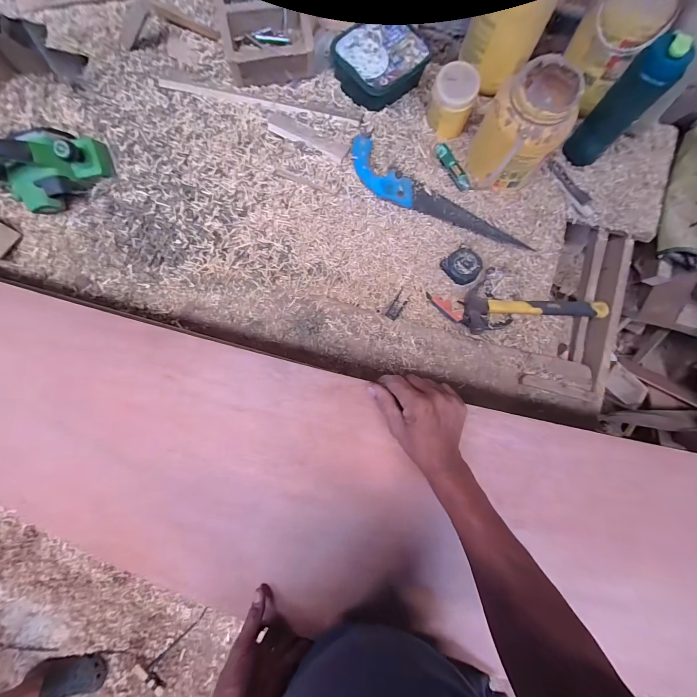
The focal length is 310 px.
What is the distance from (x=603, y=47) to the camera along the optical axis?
2.171 feet

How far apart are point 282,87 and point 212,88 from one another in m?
0.159

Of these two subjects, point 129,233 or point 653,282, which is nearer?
point 129,233

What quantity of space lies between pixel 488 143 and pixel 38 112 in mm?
1014

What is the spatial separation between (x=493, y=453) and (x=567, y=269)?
80.6 cm

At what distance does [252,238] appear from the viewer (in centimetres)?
70.9

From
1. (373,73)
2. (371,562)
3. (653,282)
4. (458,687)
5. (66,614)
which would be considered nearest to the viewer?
(458,687)

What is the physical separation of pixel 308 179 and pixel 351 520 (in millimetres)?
686

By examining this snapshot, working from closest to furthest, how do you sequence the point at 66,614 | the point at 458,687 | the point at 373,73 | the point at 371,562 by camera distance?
the point at 458,687
the point at 371,562
the point at 373,73
the point at 66,614

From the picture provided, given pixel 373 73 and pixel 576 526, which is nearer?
pixel 576 526

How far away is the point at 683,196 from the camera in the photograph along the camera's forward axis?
0.771m

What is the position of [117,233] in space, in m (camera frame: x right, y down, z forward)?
(-0.541, -0.269, 0.714)

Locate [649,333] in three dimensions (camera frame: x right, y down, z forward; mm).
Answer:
(1192, -59, 1210)

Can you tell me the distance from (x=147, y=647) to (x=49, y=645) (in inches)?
15.15

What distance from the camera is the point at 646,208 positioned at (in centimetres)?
74.0

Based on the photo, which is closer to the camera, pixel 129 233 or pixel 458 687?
pixel 458 687

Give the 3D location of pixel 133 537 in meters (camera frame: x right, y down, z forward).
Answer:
(-0.393, 0.344, 0.557)

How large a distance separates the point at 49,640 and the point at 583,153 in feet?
7.973

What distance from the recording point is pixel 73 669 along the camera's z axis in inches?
44.99

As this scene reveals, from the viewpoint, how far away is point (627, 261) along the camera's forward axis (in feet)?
2.440

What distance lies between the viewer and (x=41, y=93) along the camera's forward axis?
70.0 cm

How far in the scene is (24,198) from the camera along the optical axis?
712 millimetres

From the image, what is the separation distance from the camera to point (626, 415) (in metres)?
1.207
